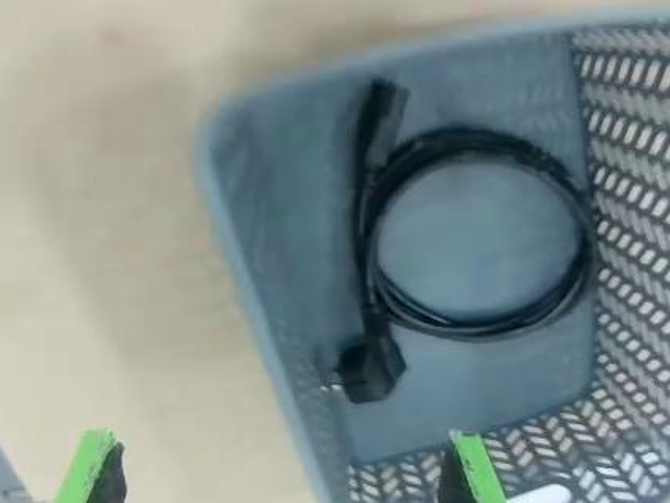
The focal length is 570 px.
Compute the depth of point (82, 312) in camera coordinates. Write numbers in words.
Answer:
Three hundred forty-five millimetres.
Based on this photo, what's the distance between point (297, 55) and point (506, 442)? Write numbers in words.
Answer:
Three hundred five millimetres.
What's the camera's distance to point (287, 358)? Write numbers in words.
Answer:
Two hundred fifty millimetres.
Is the gap between the camera and point (67, 201) smaller than 500 millimetres?
Answer:
Yes.
I want to know how far point (506, 442) is from the camera. Write numbers in words.
Answer:
Three hundred ninety-nine millimetres.
Which is farther from the spot the photo was taken from, point (357, 454) or point (350, 251)?
Answer:
Point (357, 454).
Give me the range from the camera to point (297, 55). Write numbers in words.
Answer:
Three hundred two millimetres.
Roughly how far is point (350, 251) from point (287, 358) in the actual scene? Write numbers in words.
Answer:
One hundred nine millimetres.
